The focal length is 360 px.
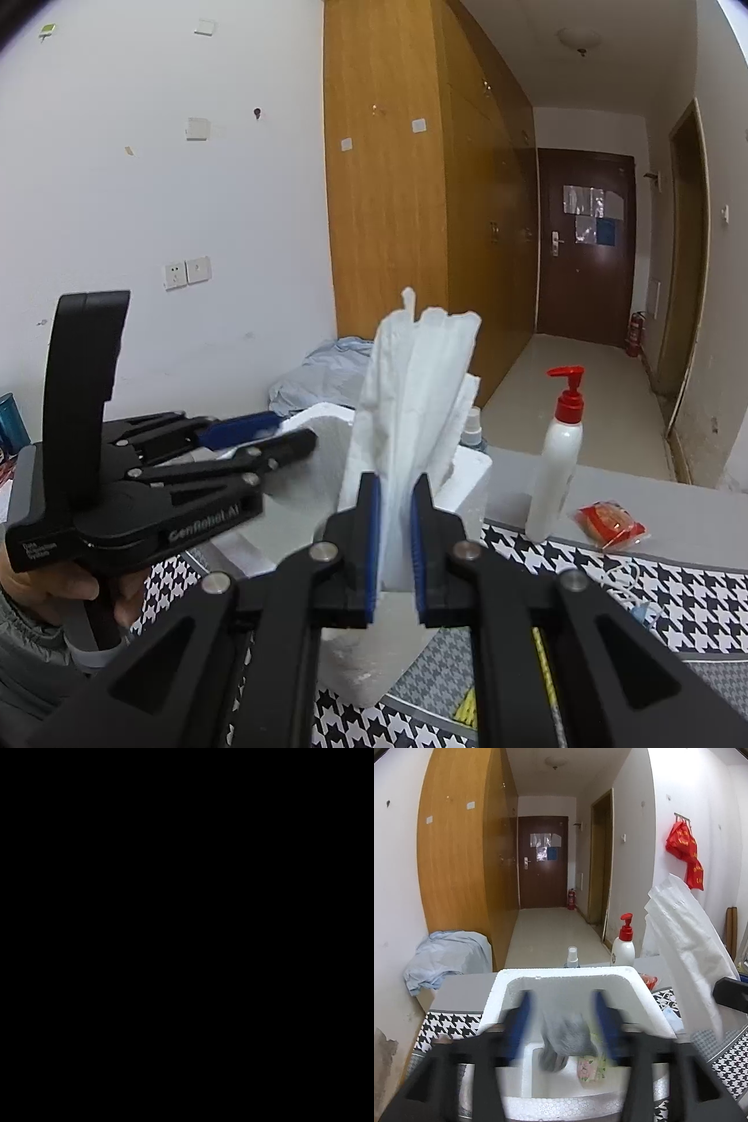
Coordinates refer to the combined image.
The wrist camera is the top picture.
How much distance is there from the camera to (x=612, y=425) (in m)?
1.790

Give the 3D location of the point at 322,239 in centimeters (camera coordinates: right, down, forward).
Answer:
(-24.4, -62.6, 155.2)

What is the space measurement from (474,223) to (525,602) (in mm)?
1712

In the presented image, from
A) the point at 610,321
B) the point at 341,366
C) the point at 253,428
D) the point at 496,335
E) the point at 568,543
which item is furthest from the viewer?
the point at 610,321

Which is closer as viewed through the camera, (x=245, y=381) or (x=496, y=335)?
(x=245, y=381)

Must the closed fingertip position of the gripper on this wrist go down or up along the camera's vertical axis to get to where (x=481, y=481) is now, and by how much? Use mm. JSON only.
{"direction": "down", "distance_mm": 30}

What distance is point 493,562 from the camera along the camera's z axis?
71 mm

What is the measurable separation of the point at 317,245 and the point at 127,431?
150.6 centimetres

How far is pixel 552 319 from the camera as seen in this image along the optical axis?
3.406 metres

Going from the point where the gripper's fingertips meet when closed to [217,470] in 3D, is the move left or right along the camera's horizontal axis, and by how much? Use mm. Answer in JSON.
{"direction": "left", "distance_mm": 80}

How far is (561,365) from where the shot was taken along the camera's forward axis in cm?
271.3

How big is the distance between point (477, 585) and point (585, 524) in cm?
38.5

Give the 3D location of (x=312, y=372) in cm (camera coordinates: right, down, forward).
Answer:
(-26.0, -0.7, 148.6)

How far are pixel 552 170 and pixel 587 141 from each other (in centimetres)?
52.9

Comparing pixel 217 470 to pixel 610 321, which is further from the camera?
pixel 610 321

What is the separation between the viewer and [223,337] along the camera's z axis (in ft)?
4.013

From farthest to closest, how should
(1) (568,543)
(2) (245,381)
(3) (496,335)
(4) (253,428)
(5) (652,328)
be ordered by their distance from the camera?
(5) (652,328), (3) (496,335), (2) (245,381), (1) (568,543), (4) (253,428)

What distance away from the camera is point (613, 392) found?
2178 mm

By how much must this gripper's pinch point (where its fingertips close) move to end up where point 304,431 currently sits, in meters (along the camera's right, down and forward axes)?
(-0.050, -0.009, 0.079)

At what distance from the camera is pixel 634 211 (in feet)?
8.148

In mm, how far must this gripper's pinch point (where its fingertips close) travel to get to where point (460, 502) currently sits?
93

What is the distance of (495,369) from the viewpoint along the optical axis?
224.2 centimetres

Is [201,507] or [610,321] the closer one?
[201,507]

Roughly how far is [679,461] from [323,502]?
74.71 inches

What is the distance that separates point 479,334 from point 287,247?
3.553ft

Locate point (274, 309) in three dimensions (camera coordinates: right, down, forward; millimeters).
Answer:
(-408, -267, 1407)

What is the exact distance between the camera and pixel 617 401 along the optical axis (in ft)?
6.731
